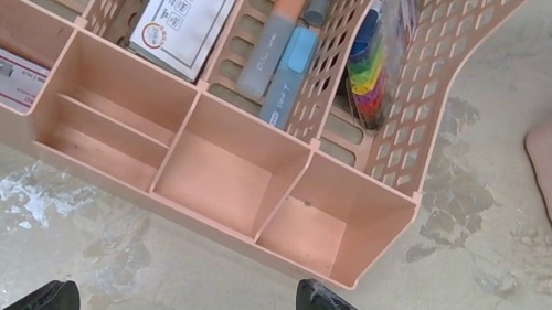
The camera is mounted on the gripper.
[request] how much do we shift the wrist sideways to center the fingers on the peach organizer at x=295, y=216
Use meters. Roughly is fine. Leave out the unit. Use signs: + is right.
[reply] 0.08
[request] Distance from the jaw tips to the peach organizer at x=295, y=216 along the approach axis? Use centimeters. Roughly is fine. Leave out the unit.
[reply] 17
